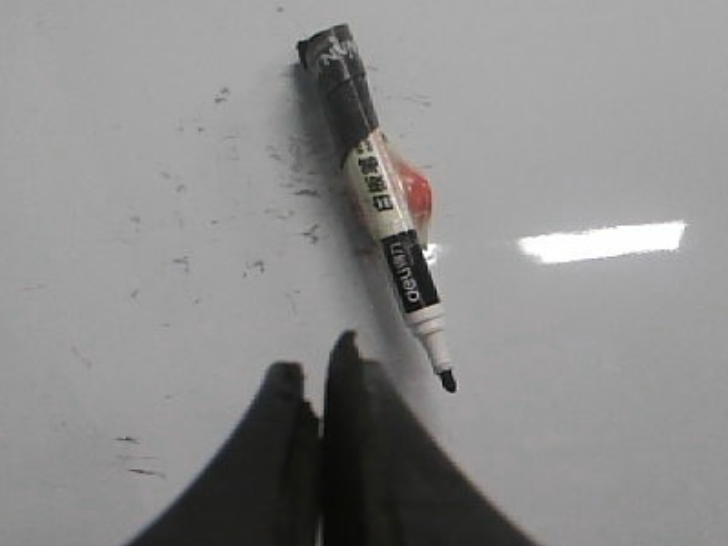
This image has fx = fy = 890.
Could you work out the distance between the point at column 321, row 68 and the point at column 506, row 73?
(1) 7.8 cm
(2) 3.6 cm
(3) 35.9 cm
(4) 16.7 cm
1

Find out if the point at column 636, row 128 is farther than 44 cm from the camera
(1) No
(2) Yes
1

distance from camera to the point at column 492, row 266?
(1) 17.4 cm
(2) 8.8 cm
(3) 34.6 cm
3

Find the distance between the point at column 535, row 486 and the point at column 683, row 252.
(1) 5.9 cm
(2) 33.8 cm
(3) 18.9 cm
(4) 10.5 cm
4

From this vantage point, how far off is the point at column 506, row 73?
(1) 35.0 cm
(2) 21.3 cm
1

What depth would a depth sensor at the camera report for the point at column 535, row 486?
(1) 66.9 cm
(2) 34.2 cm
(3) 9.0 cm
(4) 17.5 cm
2

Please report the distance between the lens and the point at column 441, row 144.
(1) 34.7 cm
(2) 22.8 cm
1

